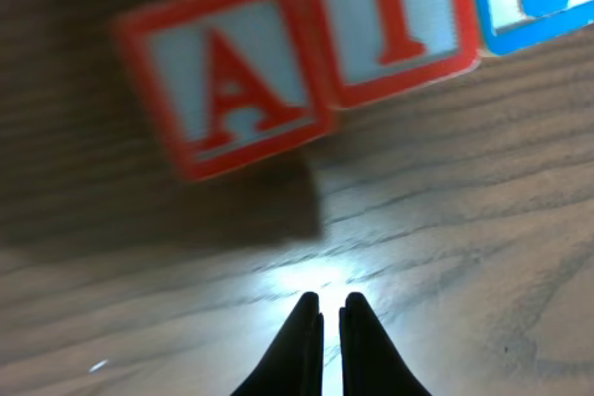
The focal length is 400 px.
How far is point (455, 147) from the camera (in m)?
0.11
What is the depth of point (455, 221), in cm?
12.0
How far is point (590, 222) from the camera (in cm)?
13.0
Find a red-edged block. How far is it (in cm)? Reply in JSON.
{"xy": [216, 49], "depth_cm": 6.8}
